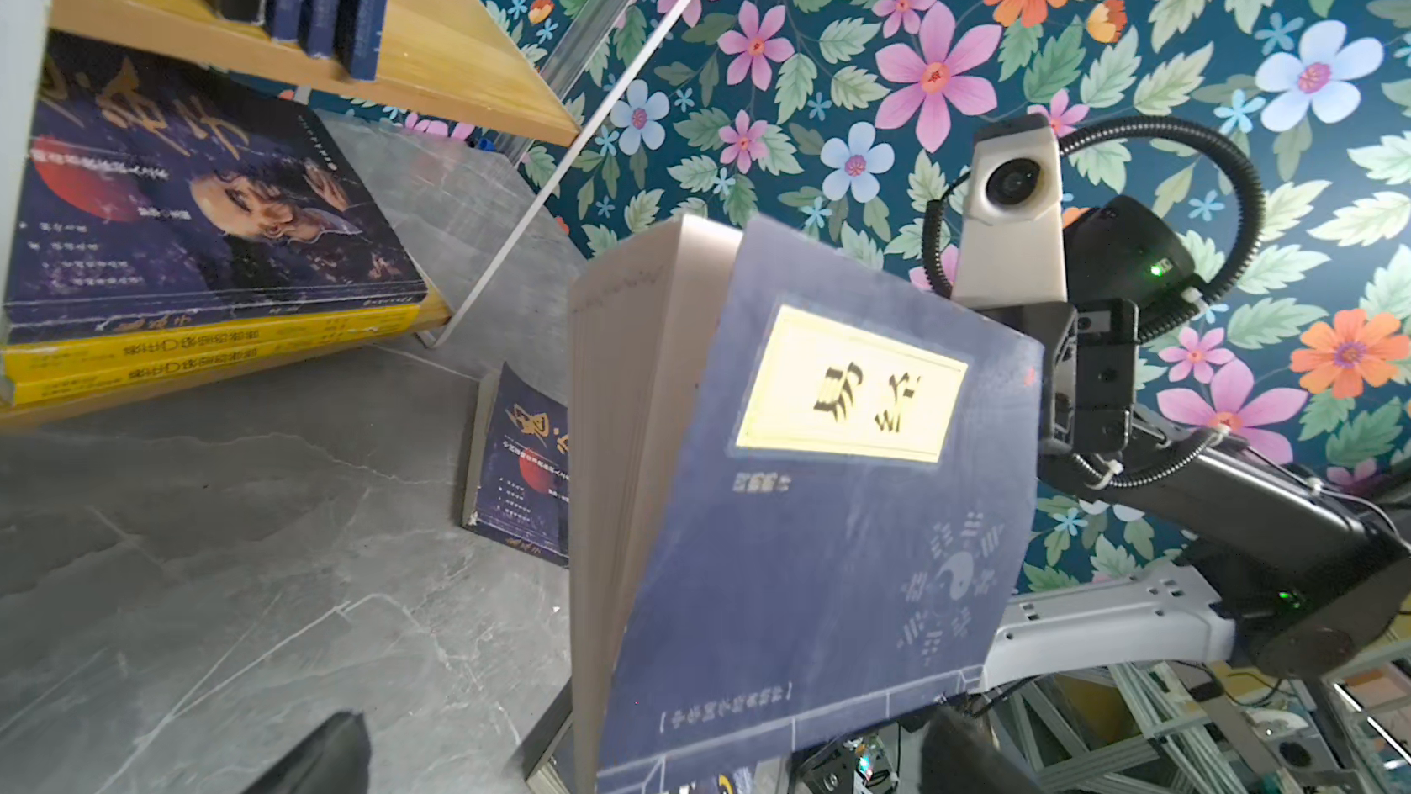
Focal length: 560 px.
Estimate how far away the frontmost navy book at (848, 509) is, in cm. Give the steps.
Physical size ≈ 11.0 cm
Opposite edges: (775, 756), (914, 288)
Size in the image = √((914 - 775)² + (756 - 288)²) = 488 px
Distance from the camera = focal length × physical size / size in the image = 560 × 11.0 / 488 = 12.6 cm
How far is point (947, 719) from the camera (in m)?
0.093
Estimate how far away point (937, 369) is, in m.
0.149
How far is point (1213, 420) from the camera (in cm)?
65.1
